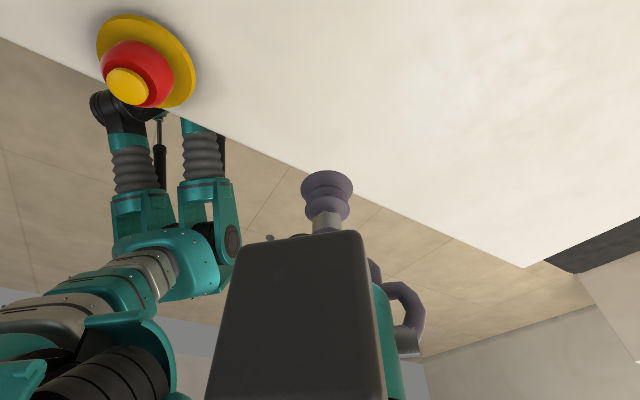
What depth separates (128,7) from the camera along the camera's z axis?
25.7 centimetres

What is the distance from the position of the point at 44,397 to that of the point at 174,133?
4.012ft

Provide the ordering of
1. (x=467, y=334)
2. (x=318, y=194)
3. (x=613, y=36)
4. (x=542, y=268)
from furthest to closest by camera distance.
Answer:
(x=467, y=334)
(x=542, y=268)
(x=613, y=36)
(x=318, y=194)

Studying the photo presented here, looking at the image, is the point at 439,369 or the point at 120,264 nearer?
the point at 120,264

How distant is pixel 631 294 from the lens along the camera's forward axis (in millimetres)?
1921

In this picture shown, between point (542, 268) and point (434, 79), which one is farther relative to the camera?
point (542, 268)

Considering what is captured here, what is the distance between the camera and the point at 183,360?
3762 mm

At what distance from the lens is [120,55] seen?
0.243 metres

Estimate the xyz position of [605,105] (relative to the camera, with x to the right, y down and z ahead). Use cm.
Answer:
(32.9, -10.9, 32.9)

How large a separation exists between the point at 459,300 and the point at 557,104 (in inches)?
105.06

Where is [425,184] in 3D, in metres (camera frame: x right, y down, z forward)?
(0.155, -0.023, 0.421)

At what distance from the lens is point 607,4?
0.841ft

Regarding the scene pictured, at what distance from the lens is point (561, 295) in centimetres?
251.5

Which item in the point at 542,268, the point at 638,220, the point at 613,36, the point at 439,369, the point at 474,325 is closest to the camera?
the point at 613,36

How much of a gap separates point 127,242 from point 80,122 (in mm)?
979

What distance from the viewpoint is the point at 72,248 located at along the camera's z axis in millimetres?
1948

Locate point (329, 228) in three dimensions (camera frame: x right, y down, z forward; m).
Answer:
(0.004, 0.011, 0.110)

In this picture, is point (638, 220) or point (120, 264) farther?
point (638, 220)

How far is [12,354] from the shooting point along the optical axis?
28.6cm

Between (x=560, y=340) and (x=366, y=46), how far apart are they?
370.8 cm

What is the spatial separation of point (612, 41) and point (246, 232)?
175.4 cm

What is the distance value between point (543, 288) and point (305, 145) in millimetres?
2915

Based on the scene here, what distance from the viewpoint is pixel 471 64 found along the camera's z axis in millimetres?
294
